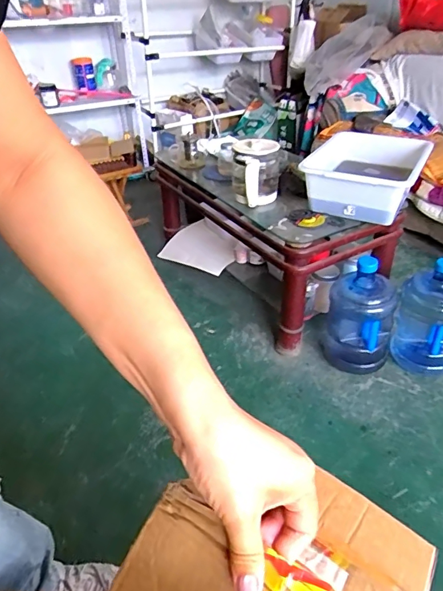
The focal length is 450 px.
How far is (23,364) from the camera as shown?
167.7 centimetres

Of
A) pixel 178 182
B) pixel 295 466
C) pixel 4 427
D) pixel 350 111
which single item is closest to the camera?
pixel 295 466

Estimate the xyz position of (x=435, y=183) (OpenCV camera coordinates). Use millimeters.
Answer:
(999, -523, 2059)

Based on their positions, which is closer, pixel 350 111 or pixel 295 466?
pixel 295 466

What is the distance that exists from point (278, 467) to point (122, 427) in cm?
115.3

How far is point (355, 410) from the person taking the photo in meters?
1.425

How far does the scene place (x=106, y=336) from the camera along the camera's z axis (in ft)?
1.043

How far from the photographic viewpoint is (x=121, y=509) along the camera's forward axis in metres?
1.117

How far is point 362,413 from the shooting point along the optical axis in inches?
55.21

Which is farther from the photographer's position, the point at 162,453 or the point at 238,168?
the point at 238,168

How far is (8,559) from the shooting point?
0.780m

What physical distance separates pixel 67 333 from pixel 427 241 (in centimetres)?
172.3

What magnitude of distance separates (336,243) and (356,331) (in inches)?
11.75

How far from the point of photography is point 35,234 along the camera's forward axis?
1.045ft

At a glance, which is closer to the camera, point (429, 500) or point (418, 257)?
point (429, 500)

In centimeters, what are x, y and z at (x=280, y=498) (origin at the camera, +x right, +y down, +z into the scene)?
(3.8, 13.0, 29.3)

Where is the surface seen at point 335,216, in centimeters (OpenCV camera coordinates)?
(37.5, -26.1, 146.0)

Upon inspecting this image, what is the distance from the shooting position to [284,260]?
4.626 ft

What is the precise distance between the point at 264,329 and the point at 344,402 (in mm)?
411

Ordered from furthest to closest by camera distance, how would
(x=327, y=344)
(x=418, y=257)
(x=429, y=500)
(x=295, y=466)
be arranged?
(x=418, y=257) > (x=327, y=344) > (x=429, y=500) > (x=295, y=466)

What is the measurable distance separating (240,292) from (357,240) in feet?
1.842

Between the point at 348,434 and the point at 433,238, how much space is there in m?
1.236

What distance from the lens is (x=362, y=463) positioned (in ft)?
4.273
